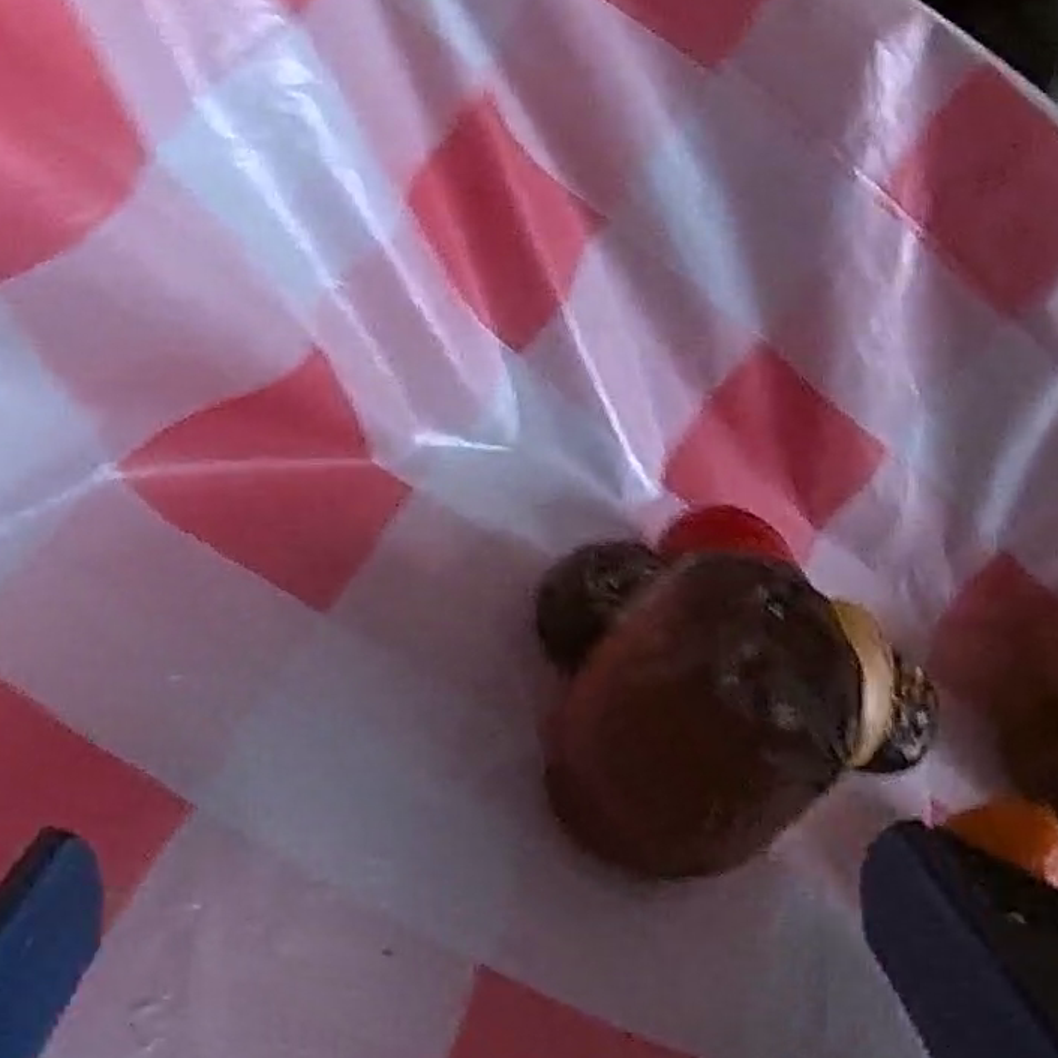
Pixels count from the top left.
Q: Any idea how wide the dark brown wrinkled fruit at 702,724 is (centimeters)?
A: Around 6.4 centimeters across.
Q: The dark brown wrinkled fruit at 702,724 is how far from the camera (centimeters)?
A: The camera is 14.9 centimeters from the dark brown wrinkled fruit at 702,724.
